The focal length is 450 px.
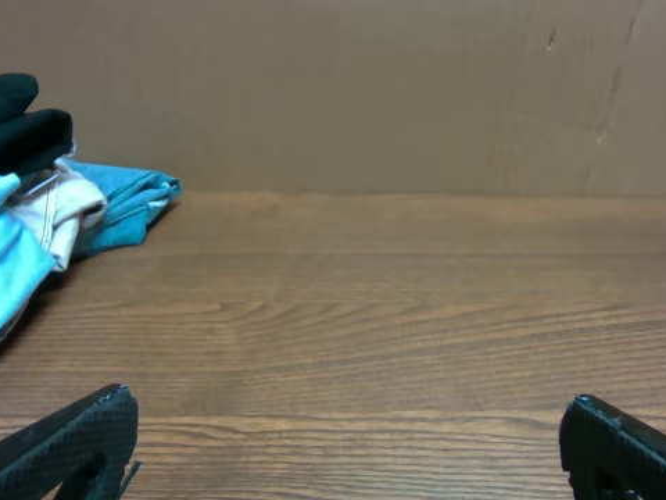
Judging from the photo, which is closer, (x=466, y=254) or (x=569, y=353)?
(x=569, y=353)

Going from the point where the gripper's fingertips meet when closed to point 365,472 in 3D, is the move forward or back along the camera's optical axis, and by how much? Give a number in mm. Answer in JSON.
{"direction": "forward", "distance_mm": 169}

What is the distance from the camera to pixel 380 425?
0.292m

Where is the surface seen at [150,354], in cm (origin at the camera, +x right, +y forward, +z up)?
(-13.8, 34.6, -7.9)

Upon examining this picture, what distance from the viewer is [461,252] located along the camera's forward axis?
1.595 feet

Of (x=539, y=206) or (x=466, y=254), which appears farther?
(x=539, y=206)

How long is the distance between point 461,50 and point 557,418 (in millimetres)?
430

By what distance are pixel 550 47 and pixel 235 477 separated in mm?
570

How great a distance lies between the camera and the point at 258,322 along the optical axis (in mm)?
380

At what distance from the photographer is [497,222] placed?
548 mm

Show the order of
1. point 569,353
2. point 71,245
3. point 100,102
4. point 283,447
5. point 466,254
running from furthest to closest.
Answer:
point 100,102 > point 466,254 > point 71,245 > point 569,353 > point 283,447

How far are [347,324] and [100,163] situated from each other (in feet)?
1.385

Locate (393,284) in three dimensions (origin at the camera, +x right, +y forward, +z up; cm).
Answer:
(5.9, 43.4, -3.3)

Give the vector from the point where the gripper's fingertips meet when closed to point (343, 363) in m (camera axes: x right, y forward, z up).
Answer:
(0.005, 0.245, -0.051)

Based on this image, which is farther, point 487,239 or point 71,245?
point 487,239

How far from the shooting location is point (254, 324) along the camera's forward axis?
1.246 feet

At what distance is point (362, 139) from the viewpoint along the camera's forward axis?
1.931ft

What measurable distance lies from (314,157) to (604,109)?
1.272 feet

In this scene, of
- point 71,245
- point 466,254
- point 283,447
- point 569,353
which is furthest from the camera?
point 466,254

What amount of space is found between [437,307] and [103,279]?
0.312 meters

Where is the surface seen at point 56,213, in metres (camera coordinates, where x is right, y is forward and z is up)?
(-0.248, 0.413, 0.033)

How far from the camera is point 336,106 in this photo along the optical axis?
1.862ft

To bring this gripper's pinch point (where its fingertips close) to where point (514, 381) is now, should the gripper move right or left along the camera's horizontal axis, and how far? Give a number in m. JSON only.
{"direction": "right", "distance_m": 0.131}

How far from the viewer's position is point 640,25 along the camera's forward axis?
529 mm

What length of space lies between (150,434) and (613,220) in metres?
0.571

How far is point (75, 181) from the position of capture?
0.460m

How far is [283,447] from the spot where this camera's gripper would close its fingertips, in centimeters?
20.5
